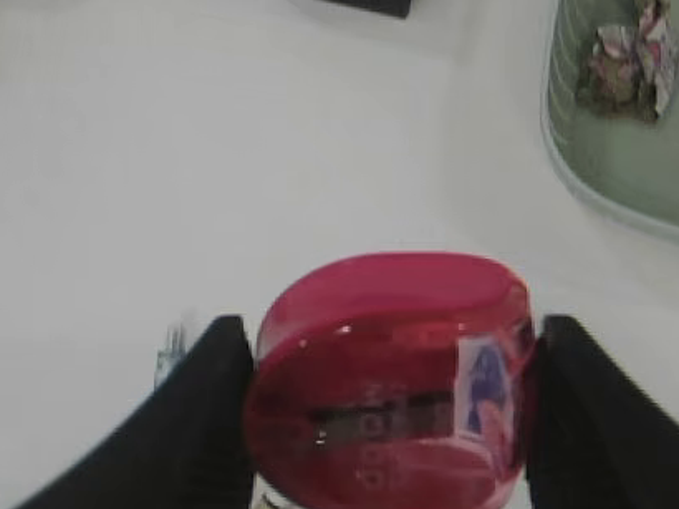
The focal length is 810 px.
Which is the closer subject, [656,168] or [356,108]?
[656,168]

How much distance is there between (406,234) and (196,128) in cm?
11.1

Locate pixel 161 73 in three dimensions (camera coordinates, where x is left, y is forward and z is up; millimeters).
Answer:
(84, 385, 85)

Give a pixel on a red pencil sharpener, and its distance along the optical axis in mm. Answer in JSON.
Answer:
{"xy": [390, 385], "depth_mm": 109}

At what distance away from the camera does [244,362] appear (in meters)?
0.105

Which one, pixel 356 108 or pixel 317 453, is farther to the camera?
pixel 356 108

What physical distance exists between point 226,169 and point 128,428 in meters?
0.290

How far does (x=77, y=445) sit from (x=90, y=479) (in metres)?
0.315

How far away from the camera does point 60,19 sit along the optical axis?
0.399 metres

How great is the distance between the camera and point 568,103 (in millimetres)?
312

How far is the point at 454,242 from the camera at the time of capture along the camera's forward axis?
1.143 feet

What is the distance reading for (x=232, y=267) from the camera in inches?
14.48

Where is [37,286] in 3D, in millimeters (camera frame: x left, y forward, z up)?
(137, 388, -13)

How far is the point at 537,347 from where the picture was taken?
10.7 cm

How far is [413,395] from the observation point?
110 millimetres

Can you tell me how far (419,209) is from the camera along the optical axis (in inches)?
13.89

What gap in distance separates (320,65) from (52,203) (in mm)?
141

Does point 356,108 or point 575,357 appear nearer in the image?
point 575,357
